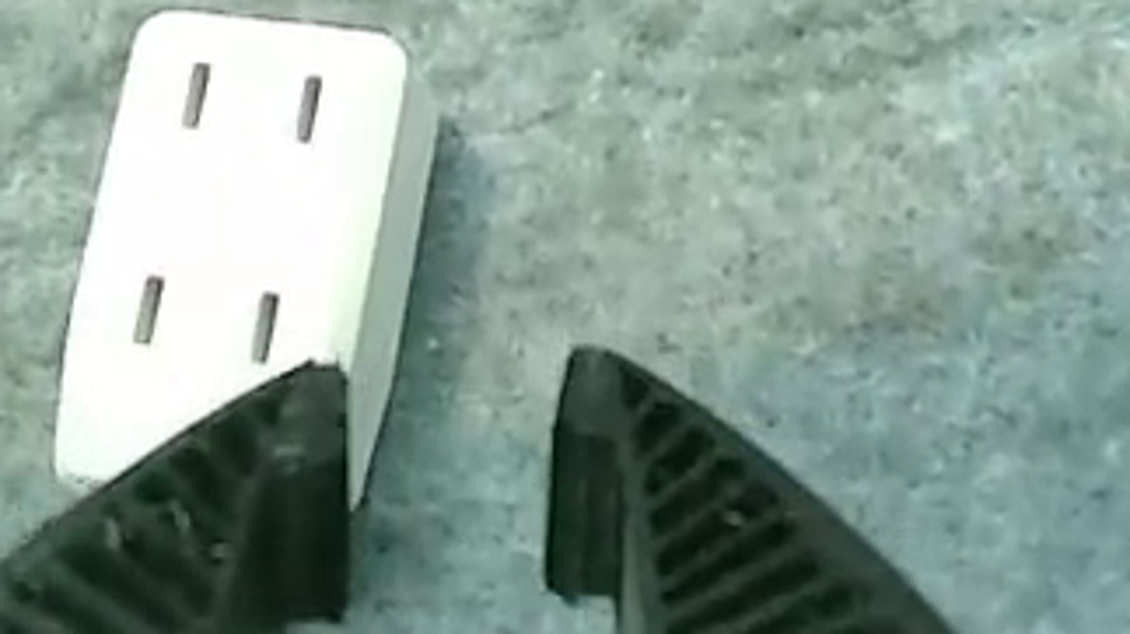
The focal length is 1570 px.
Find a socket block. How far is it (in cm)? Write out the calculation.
Position in the image: (232, 250)
Endpoints: (87, 233), (407, 290)
Apparent span = sqrt((407 - 87)**2 + (290 - 233)**2) = 325 px
Physical span ~ 3.3 cm
Distance from the camera = focal length * physical span / apparent span = 1570 * 3.3 / 325 = 15.9 cm
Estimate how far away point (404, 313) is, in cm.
16.7
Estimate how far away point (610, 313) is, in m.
0.171
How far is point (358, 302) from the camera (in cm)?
15.2
